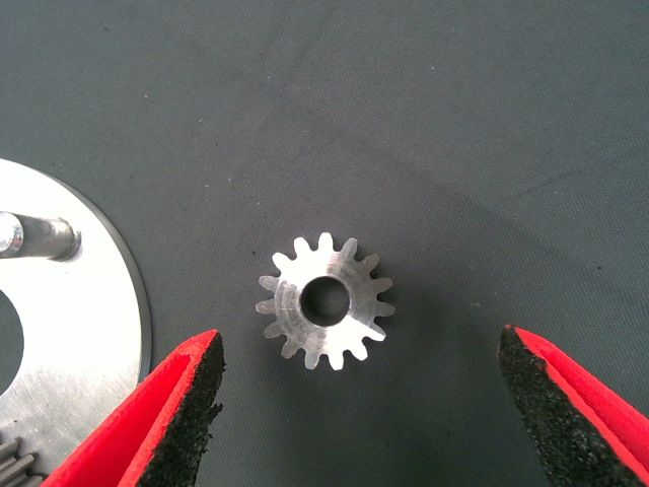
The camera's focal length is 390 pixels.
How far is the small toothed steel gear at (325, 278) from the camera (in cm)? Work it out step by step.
Real span ~ 3.7 cm
Endpoints: (323, 354), (327, 233)
Apparent span = sqrt((327 - 323)**2 + (354 - 233)**2) = 121 px
Depth = focal length * real span / apparent span = 390 * 3.7 / 121 = 11.9 cm
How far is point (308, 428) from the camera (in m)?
0.143
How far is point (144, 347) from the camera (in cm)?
14.0
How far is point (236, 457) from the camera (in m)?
0.143
